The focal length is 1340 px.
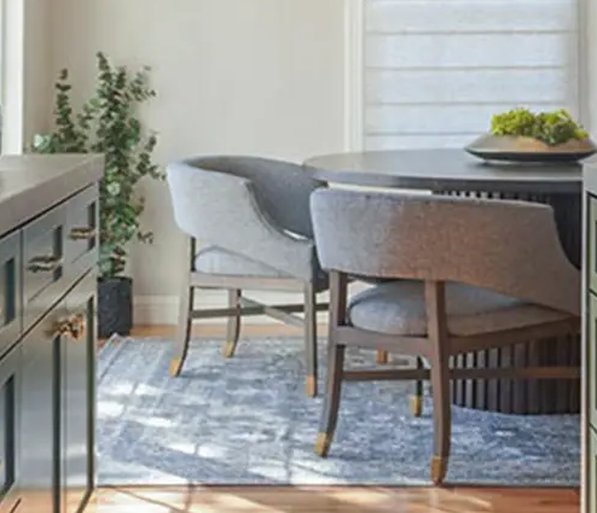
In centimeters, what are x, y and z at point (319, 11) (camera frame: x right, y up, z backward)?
(9, 106, -576)

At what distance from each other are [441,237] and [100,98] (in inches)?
105

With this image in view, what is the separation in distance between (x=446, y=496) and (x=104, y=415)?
4.10 feet

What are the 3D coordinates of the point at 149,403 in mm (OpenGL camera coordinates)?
(-475, -468, -4318)

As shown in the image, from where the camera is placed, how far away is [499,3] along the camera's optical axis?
5748mm

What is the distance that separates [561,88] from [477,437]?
2.31 m

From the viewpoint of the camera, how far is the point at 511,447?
3845 mm

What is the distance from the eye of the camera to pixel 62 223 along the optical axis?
238 centimetres

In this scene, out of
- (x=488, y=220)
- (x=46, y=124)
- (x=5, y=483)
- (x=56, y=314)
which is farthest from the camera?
(x=46, y=124)

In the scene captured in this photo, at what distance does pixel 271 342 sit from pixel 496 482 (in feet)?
6.53

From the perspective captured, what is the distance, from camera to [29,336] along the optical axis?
210 cm

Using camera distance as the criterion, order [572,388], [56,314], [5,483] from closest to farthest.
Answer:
[5,483] < [56,314] < [572,388]

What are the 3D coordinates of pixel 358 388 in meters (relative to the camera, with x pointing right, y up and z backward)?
(0.20, -0.44, -4.57)

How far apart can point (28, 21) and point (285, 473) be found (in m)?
2.60

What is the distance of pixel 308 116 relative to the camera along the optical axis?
581 cm

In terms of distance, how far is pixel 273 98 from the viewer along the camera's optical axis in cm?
579

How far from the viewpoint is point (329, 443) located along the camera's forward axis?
371 cm

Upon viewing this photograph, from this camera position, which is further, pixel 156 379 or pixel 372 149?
pixel 372 149

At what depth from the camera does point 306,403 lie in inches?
170

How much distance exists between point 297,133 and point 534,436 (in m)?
2.24

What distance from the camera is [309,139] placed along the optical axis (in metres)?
5.82

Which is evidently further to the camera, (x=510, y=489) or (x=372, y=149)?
(x=372, y=149)

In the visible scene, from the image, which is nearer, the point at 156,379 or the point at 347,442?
the point at 347,442
